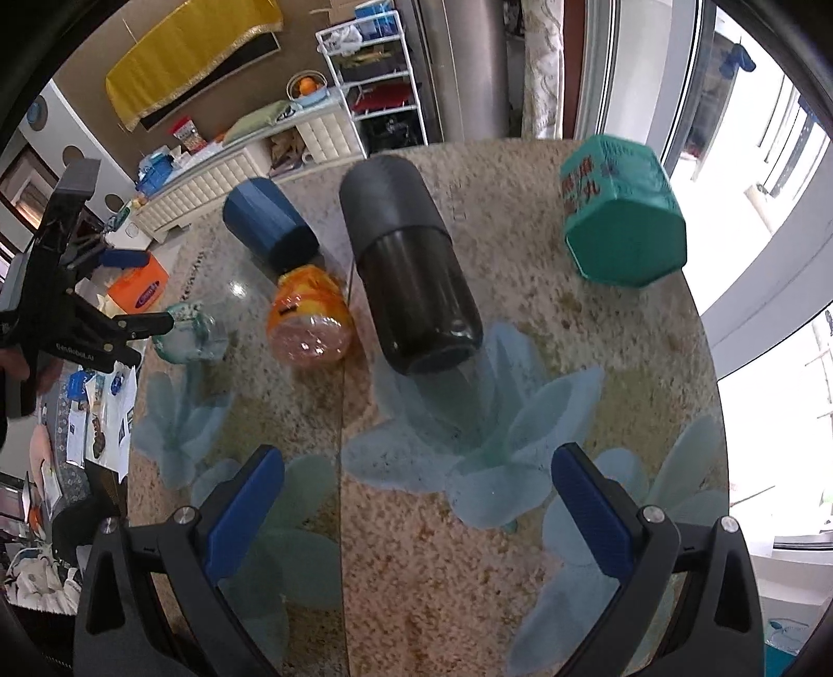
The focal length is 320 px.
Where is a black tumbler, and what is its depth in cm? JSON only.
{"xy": [426, 318], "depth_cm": 18.8}
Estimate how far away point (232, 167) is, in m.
1.347
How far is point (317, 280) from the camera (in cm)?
22.6
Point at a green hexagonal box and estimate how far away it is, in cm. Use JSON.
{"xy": [626, 224], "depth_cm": 17.3}
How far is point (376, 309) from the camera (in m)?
0.208
